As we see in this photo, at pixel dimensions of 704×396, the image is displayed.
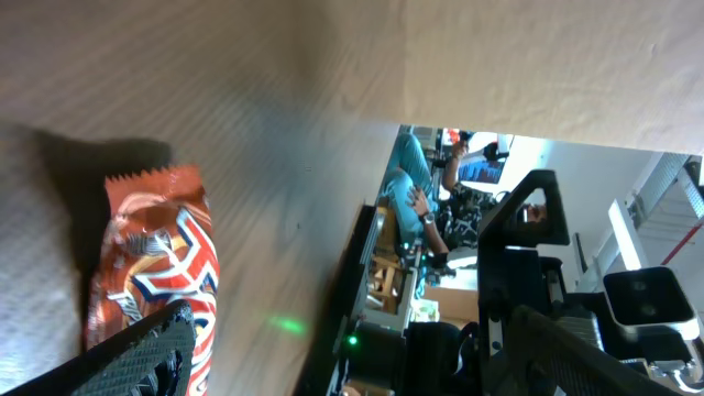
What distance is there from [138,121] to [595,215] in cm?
429.1

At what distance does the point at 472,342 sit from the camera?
0.906ft

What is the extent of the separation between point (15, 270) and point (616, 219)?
4.154m

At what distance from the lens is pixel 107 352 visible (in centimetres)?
6.5

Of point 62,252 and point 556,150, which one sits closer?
point 62,252

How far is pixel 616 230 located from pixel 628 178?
0.493 m

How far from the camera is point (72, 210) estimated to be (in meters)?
0.106

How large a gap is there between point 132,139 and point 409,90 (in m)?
0.711

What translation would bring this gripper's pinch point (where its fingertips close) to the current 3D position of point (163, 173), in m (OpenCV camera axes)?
(-0.064, -0.042, 0.026)

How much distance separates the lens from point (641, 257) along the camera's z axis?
3.043m

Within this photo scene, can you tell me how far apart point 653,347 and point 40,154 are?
314 millimetres

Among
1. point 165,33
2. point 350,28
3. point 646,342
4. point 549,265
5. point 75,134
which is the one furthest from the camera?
point 350,28

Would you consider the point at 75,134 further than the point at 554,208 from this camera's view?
No

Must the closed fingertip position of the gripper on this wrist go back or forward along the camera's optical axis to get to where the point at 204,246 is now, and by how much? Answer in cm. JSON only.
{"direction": "forward", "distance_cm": 3.1}

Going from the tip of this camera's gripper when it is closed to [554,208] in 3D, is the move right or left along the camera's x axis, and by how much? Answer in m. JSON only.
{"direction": "right", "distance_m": 0.142}

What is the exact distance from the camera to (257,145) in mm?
209

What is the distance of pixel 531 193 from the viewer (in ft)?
0.821

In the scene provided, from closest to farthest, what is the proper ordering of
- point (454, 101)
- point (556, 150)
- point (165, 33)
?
1. point (165, 33)
2. point (454, 101)
3. point (556, 150)

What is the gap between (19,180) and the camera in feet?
0.300

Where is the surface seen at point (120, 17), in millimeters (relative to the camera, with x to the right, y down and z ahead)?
(-74, -57, 111)

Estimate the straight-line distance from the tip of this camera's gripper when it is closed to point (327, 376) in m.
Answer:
0.308

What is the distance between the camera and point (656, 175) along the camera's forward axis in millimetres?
3052

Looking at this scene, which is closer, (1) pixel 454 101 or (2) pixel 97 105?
(2) pixel 97 105

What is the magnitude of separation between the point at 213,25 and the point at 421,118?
0.696 meters

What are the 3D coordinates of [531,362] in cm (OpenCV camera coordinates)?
(4.2, 3.9, 8.4)

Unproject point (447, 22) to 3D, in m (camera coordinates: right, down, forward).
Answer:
(0.172, -0.328, 0.662)

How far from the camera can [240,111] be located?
18.7 centimetres
